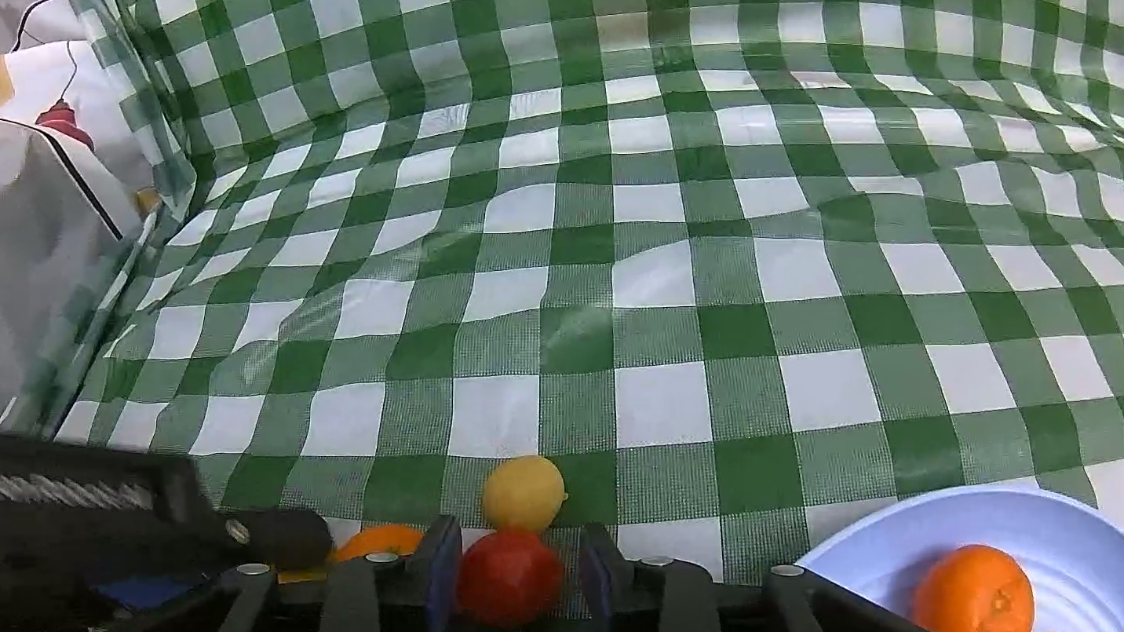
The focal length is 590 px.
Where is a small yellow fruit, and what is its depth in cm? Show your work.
Pixel: (523, 495)
Endpoints: (483, 494), (565, 494)
Apparent span = 565 - 483 = 82 px
Actual span ≈ 2.6 cm
Depth = focal length * actual span / apparent span = 590 * 2.6 / 82 = 18.7 cm
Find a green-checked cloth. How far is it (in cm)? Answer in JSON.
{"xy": [742, 197], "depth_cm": 24.7}
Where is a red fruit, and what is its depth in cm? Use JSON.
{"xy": [510, 576], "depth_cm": 15.6}
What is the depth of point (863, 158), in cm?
24.4
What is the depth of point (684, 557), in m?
0.168
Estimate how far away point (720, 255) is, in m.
0.227
